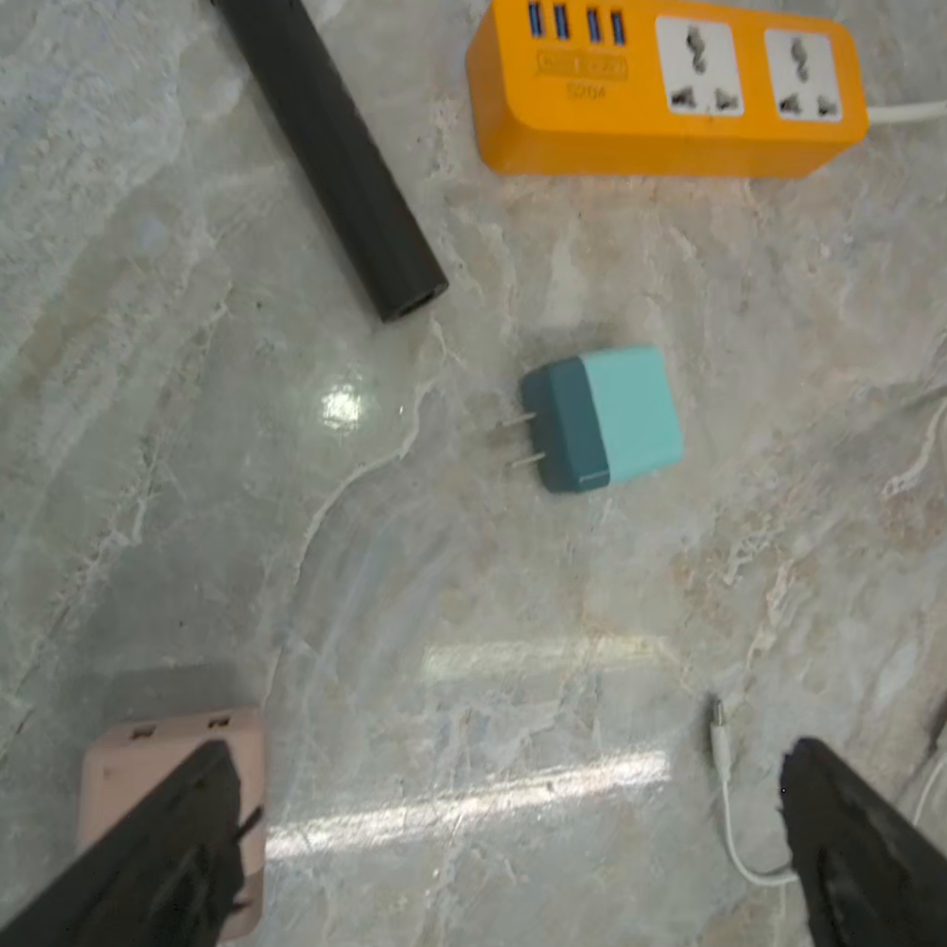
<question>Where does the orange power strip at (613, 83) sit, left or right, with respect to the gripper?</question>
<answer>right</answer>
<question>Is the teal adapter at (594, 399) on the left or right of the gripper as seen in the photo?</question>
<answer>right</answer>
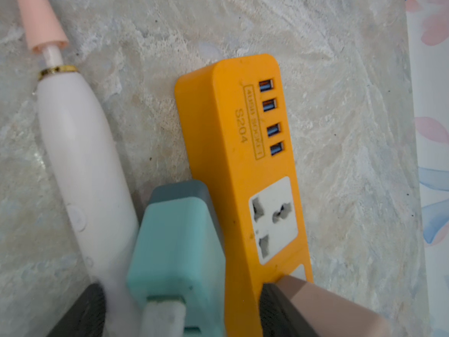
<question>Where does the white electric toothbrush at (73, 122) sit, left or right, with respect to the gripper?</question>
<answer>left</answer>
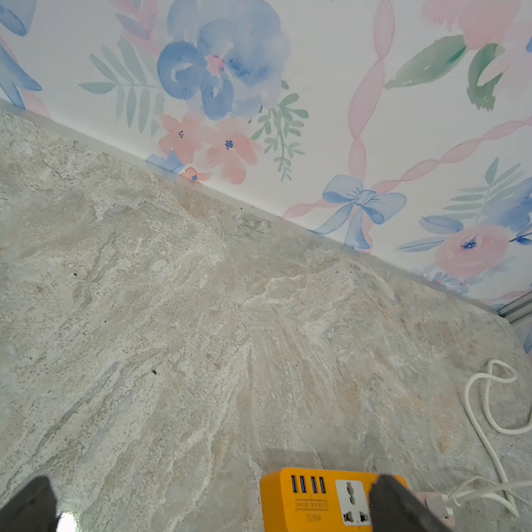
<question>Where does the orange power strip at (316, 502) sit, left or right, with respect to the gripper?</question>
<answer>right</answer>
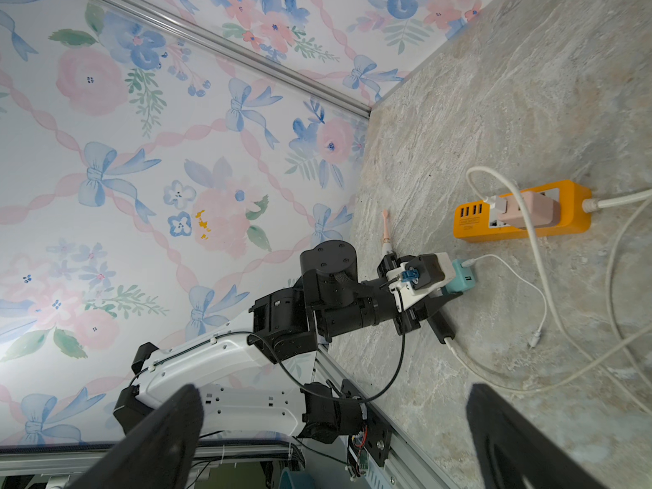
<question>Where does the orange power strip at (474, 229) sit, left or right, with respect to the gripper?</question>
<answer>right</answer>
